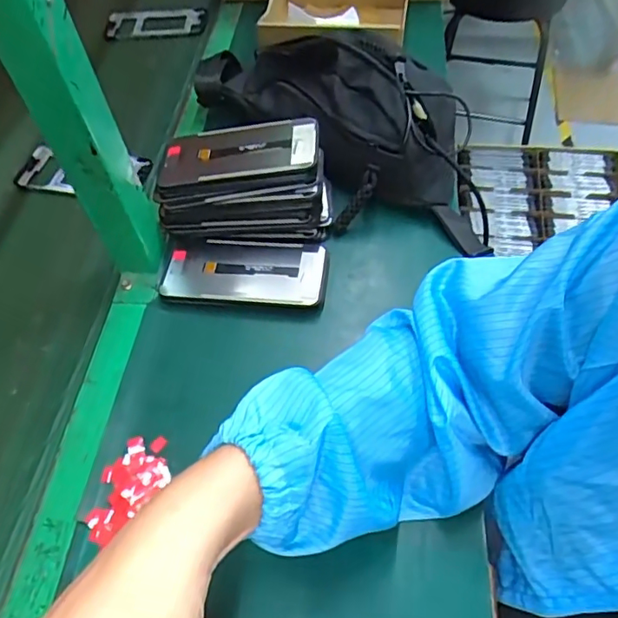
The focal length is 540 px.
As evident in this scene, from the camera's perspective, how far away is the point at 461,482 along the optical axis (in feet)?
1.242

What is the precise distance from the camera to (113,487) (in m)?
0.427

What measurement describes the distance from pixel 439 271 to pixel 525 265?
62mm

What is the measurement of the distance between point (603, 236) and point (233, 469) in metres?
0.235

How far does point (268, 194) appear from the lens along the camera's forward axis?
51.6cm

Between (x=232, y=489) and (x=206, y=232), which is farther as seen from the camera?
(x=206, y=232)

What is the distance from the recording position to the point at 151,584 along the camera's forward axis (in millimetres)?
244

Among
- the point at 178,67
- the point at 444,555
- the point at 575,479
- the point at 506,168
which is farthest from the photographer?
the point at 506,168

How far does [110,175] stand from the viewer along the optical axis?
0.442m

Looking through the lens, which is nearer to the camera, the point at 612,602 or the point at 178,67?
the point at 612,602

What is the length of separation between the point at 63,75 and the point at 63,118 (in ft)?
0.118

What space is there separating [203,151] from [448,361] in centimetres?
32.9

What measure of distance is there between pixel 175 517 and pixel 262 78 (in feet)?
1.764

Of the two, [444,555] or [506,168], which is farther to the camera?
[506,168]

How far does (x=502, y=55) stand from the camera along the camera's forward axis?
6.497 ft

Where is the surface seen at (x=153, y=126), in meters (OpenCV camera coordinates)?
(-0.236, -0.277, 0.820)

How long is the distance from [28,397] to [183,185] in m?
0.244

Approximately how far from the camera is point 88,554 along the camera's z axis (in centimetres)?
40.6

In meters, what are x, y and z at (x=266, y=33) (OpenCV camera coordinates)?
(-0.053, -0.345, 0.677)

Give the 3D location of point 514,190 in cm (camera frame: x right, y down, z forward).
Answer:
(45.7, -26.4, 120.6)

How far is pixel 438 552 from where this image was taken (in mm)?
398

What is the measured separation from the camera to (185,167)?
527 millimetres

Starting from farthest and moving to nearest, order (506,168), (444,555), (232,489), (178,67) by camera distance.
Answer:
(506,168), (178,67), (444,555), (232,489)
